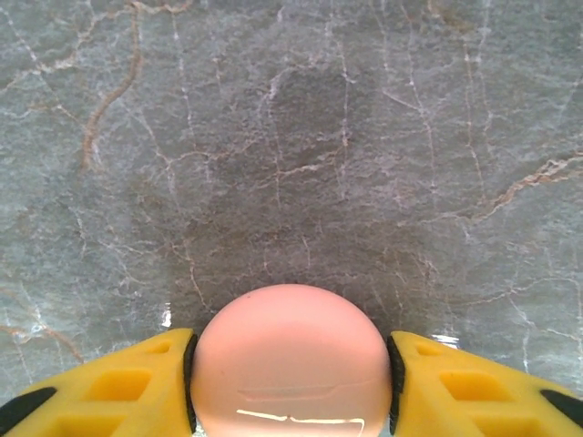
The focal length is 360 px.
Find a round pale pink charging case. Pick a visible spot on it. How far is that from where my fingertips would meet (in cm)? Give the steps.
Where the fingertips would meet: pixel (296, 349), depth ≈ 9.3 cm
Round pale pink charging case: pixel (292, 360), depth ≈ 7.5 cm
Forward = object depth − fingertip depth = 7.5 − 9.3 = -1.8 cm
Right of the fingertips ≈ -0.1 cm
Down from the fingertips ≈ -0.4 cm
Total distance = √(forward² + right² + down²) = √((-1.8)² + (-0.1)² + (-0.4)²) = 1.8 cm
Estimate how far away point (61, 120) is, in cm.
8.4
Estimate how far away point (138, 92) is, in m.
0.08
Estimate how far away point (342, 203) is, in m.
0.09
